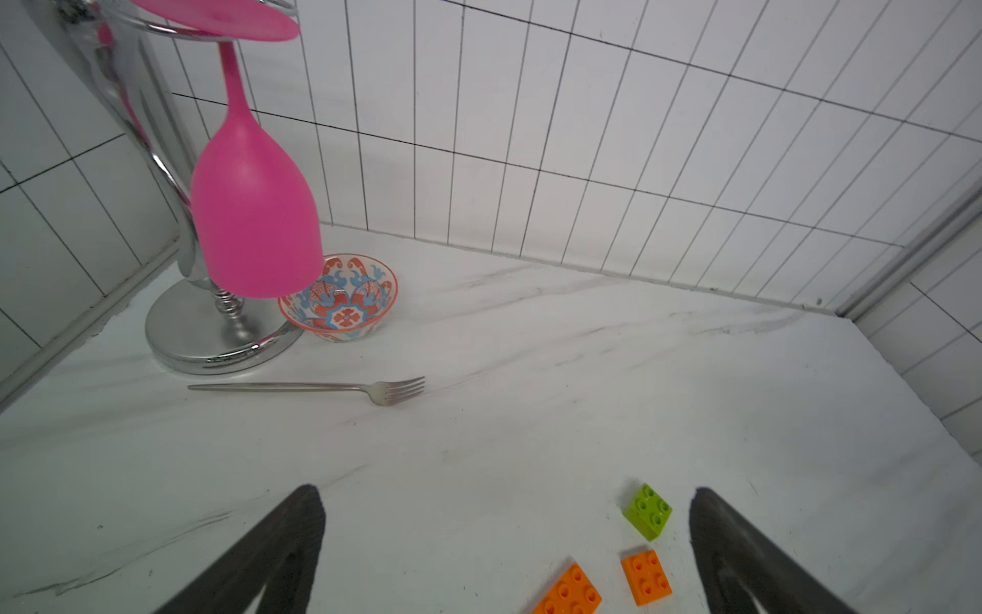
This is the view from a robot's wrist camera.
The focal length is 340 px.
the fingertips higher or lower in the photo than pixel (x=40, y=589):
higher
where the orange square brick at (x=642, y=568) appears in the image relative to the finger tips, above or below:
below
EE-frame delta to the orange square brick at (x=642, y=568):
right: 0.115 meters, down: 0.231 meters, forward: 0.107 meters
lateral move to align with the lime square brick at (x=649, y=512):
right: 0.132 meters
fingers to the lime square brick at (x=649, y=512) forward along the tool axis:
0.144 meters
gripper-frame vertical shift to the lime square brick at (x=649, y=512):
down: 0.216 meters
